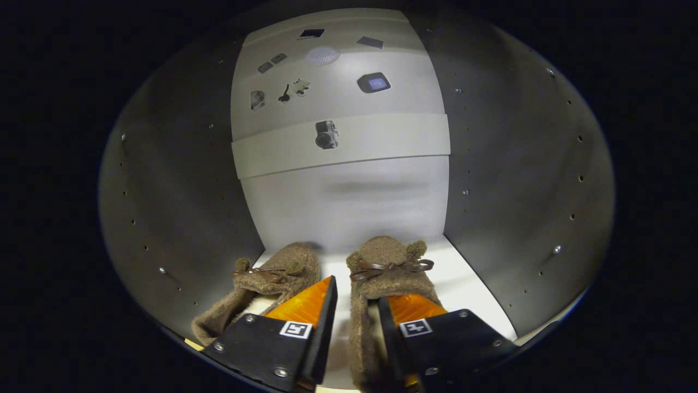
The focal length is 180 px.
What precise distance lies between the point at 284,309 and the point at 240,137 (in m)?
0.280

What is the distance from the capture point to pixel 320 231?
284 mm

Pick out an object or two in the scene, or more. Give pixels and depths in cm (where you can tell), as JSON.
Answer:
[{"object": "shoe cabinet", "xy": [180, 218]}, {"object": "pale cabinet shelf", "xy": [469, 284], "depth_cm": 16.9}]

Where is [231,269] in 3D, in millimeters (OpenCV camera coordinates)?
(-180, 111, 198)

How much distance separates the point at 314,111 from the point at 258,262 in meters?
0.298

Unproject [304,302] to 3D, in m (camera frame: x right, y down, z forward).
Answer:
(-0.034, 0.076, 0.099)

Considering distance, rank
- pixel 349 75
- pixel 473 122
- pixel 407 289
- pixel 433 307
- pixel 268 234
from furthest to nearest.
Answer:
1. pixel 268 234
2. pixel 349 75
3. pixel 473 122
4. pixel 407 289
5. pixel 433 307

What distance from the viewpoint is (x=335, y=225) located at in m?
0.279

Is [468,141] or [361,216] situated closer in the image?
[468,141]

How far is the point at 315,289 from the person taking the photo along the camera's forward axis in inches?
4.80

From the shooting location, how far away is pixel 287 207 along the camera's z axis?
0.882ft

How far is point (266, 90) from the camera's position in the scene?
0.658 feet

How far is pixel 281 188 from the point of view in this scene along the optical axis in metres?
0.257

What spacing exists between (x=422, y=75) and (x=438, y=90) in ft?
0.125

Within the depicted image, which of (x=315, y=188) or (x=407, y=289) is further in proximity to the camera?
(x=315, y=188)

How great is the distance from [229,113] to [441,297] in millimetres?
433

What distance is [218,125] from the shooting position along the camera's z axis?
185 millimetres

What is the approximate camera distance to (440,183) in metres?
0.250
